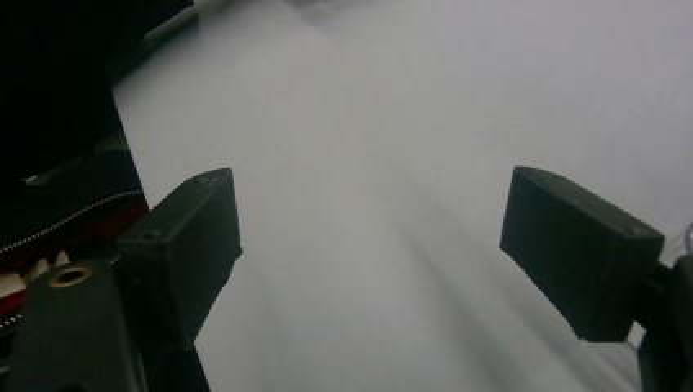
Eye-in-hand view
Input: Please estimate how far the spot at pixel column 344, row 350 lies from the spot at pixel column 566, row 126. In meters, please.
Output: 0.157 meters
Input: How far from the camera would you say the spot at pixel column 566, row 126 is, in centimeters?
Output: 18.1 centimeters
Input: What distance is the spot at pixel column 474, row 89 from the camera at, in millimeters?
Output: 211 millimeters
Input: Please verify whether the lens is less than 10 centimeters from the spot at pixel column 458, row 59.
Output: No
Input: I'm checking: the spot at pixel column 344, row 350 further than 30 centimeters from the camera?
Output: No
